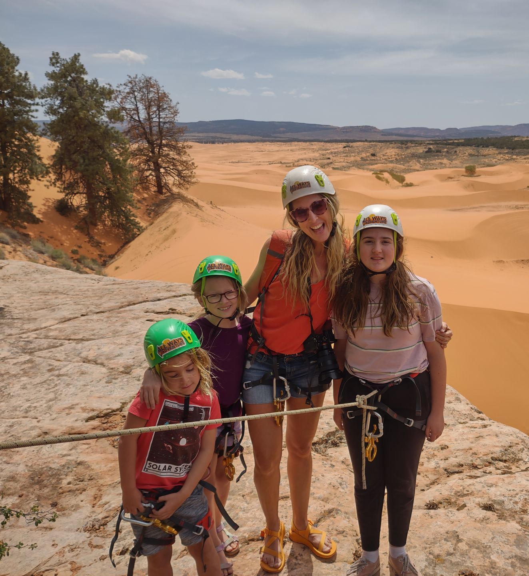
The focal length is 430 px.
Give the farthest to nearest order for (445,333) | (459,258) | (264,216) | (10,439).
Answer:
1. (264,216)
2. (459,258)
3. (10,439)
4. (445,333)

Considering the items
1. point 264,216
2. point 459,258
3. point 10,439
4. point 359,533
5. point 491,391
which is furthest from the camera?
point 264,216

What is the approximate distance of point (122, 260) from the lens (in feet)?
44.0

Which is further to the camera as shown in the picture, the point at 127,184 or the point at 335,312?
the point at 127,184

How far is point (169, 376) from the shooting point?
191cm

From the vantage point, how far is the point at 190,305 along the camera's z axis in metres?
5.46

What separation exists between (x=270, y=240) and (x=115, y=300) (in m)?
4.07

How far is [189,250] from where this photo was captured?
11.7 meters

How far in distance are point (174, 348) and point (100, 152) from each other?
14.0m

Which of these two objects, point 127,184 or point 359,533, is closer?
point 359,533

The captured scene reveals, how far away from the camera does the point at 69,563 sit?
226 cm

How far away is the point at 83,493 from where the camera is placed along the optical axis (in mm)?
2766

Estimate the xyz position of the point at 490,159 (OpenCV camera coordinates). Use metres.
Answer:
(22.43, -12.74, 42.62)

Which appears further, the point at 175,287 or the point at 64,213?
the point at 64,213

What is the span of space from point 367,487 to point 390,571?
1.68 ft

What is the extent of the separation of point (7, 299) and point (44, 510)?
4188 mm

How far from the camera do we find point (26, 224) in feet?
45.8

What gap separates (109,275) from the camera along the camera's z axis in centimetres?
1234

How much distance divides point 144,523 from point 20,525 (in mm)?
1203

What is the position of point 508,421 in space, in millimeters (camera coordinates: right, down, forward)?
(3037, 1658, 5363)

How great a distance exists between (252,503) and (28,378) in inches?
94.7

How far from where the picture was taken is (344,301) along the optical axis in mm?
2178

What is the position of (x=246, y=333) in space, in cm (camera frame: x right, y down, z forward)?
(-10, 25, 237)
